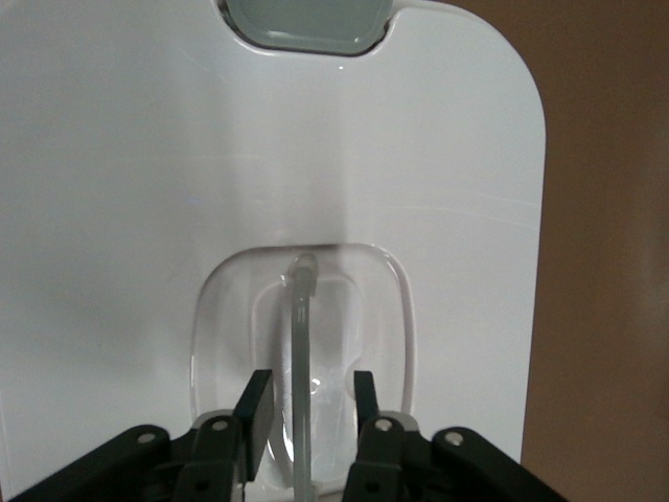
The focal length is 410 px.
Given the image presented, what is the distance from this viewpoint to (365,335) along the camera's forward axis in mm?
185

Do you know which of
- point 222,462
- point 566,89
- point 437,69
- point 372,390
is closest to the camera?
point 222,462

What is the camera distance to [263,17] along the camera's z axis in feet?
0.48

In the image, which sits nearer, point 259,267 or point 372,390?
point 372,390

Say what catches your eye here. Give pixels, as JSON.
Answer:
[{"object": "clear handle bar", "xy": [300, 314]}]

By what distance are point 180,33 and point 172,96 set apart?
0.02 m

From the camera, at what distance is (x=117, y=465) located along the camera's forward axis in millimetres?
98

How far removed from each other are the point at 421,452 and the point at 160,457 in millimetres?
71

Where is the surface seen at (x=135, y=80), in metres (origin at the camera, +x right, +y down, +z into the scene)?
(-0.071, -0.061, 0.140)

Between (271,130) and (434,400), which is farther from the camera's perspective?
(434,400)

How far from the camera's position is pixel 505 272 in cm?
19.5

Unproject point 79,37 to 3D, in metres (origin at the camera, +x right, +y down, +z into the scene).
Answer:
(-0.086, -0.073, 0.134)

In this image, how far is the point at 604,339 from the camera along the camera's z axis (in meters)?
0.42

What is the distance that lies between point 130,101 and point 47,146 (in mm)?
31

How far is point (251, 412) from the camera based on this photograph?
0.13 m

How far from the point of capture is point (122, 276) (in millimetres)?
150

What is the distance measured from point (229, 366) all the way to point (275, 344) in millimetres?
21

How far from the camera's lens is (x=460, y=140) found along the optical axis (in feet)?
0.58
